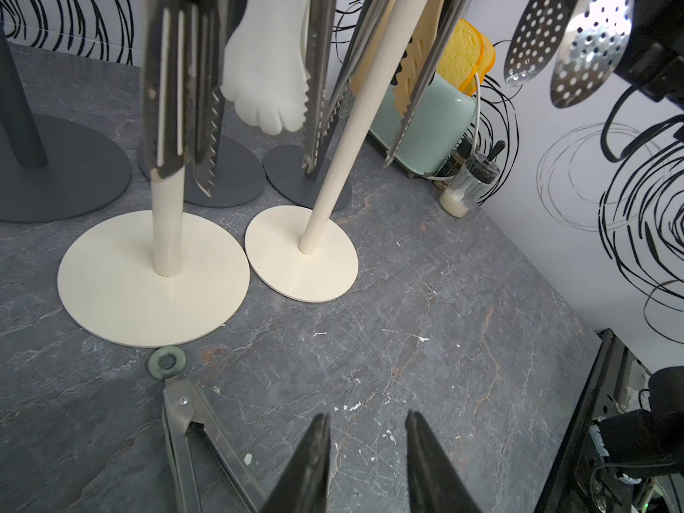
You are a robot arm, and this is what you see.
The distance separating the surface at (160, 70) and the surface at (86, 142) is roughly 31.8 centimeters.
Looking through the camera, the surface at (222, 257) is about 30.5 centimeters away.
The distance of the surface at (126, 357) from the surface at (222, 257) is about 11.1 centimeters.
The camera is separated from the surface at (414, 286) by 40.1 centimeters.
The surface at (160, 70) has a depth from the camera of 9.5 centimeters.
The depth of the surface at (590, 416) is 36.7 centimeters.
